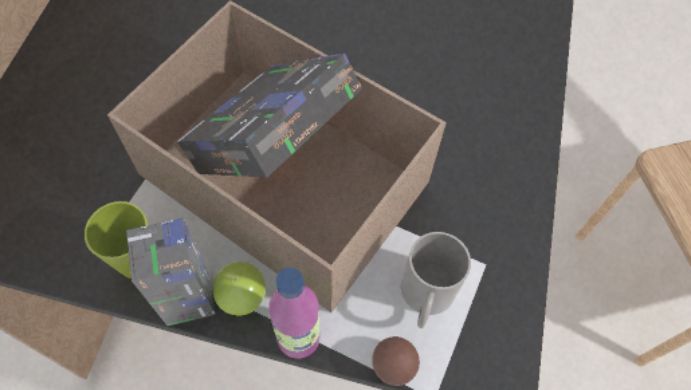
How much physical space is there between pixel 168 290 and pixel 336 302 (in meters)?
0.237

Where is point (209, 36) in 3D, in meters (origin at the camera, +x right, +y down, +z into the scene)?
(-0.206, -0.241, 0.947)

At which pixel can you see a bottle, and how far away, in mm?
(294, 315), 735 mm

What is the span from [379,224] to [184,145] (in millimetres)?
285

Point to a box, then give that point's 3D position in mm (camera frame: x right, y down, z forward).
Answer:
(171, 271), at (-202, 88, 729)

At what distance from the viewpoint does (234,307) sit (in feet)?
2.808

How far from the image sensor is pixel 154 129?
0.958 metres

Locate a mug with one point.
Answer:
[438, 270]

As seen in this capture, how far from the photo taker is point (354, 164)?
101.7 cm

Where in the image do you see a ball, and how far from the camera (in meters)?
(396,361), 0.821 meters

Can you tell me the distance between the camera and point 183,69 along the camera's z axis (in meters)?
0.934

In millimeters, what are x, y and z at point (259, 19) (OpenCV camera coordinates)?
(-128, -262, 933)

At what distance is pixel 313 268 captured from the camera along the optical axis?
2.618 ft

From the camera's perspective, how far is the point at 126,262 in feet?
2.756

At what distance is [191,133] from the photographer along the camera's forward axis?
0.866 metres

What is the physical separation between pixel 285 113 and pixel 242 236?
0.205 metres

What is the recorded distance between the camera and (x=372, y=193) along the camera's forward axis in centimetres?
99.3
